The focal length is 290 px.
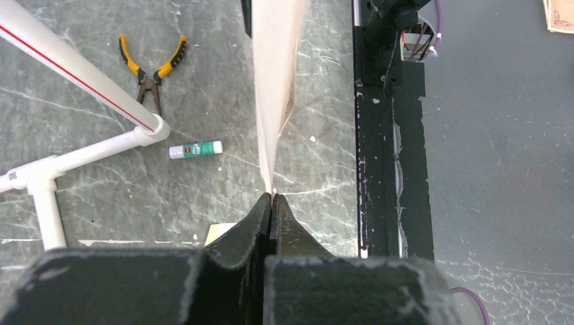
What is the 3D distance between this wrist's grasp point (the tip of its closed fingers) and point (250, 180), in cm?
32.8

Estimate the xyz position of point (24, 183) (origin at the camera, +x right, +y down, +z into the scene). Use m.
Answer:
(-0.390, 0.029, 0.429)

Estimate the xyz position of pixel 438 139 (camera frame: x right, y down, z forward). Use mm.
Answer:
(260, -42, 498)

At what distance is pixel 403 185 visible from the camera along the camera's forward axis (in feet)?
1.569

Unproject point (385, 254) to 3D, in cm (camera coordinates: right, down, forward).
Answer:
(15.6, 14.2, 45.9)

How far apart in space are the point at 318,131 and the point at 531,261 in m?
0.403

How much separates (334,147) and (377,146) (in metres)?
0.073

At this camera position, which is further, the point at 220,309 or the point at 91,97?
the point at 91,97

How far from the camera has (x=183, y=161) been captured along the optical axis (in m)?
0.474

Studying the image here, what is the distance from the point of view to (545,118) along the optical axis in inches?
20.38

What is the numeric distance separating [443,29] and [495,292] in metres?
0.464

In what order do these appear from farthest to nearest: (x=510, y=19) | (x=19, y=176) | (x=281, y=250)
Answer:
(x=510, y=19)
(x=19, y=176)
(x=281, y=250)

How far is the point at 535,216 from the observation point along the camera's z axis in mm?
482

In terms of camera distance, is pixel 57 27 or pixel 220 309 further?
pixel 57 27

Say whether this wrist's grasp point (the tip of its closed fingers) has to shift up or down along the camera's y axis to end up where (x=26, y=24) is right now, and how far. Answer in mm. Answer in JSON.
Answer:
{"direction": "up", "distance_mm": 114}

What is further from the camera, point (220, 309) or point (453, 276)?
point (453, 276)

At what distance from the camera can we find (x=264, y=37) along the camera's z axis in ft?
0.428

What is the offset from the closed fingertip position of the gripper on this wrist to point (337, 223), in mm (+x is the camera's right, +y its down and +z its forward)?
(88, 76, 317)

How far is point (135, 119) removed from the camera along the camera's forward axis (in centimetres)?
37.9

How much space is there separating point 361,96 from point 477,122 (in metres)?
0.209

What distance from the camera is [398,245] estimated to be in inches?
18.16

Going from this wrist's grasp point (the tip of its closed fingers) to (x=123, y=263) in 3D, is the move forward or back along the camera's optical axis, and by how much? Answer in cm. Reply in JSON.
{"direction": "back", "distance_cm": 11.6}

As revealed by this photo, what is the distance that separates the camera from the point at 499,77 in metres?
0.529

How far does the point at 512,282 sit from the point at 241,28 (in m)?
0.620

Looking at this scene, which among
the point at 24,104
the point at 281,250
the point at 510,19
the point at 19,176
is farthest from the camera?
the point at 510,19

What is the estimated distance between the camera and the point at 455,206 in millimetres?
477

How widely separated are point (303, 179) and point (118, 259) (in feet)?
1.466
